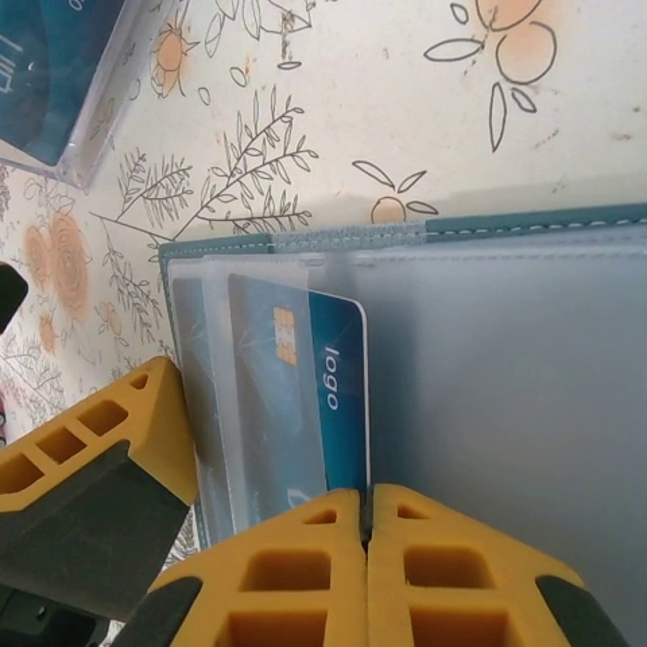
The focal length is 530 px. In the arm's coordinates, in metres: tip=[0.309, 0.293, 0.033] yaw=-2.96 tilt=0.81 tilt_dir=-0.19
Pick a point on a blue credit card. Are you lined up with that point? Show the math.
Blue credit card: pixel (301, 351)
Going straight down, the gripper lands at: (413, 490)
Error right in the image ≈ -0.026 m
Error up in the image ≈ 0.024 m
Image right, in the arm's axes = (cos(yaw), sin(yaw)) = (cos(-2.96), sin(-2.96)) = (-0.984, -0.181)
Image up, in the arm's axes = (-sin(yaw), cos(yaw)) = (0.181, -0.984)
Move = error right · image right + error up · image up = -0.026 · (-0.984, -0.181) + 0.024 · (0.181, -0.984) = (0.030, -0.019) m
New position = tip + move = (0.309, 0.293) + (0.030, -0.019) = (0.339, 0.274) m
Distance to move = √(0.030² + (-0.019)²) = 0.036 m
Lined up (within 0.02 m)? 0.036 ≥ 0.02, so no
